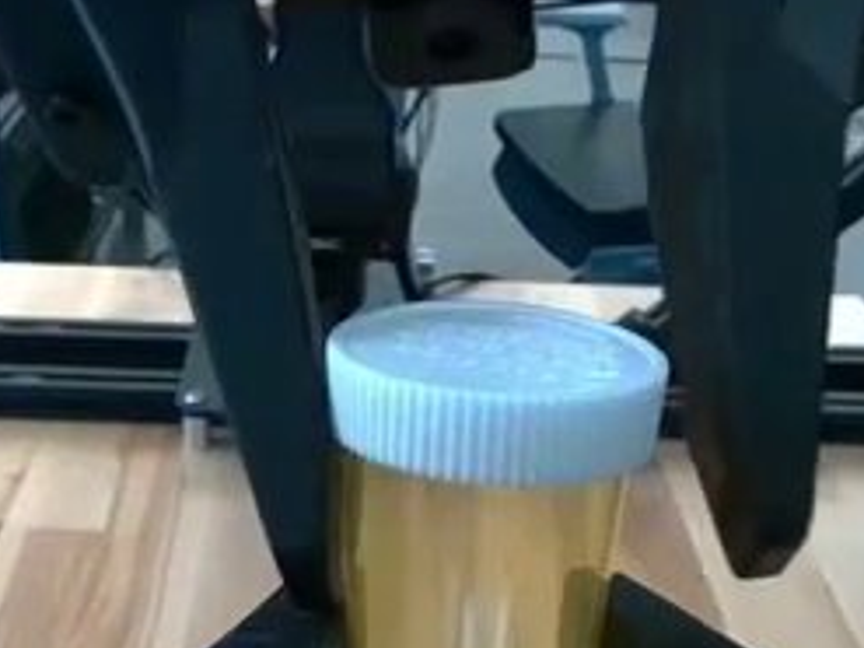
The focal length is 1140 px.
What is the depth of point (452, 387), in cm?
8.3
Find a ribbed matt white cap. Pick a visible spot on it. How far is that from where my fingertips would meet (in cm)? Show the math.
Where the fingertips would meet: at (480, 628), depth ≈ 11.0 cm
Ribbed matt white cap: at (487, 390), depth ≈ 8.2 cm
Ahead = object depth − fingertip depth = 8.2 − 11.0 = -2.8 cm
Right of the fingertips ≈ -0.2 cm
Down from the fingertips ≈ -2.2 cm
Distance = √(ahead² + right² + down²) = √((-2.8)² + (-0.2)² + (-2.2)²) = 3.6 cm
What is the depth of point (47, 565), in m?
0.473
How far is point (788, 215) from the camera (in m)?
0.104
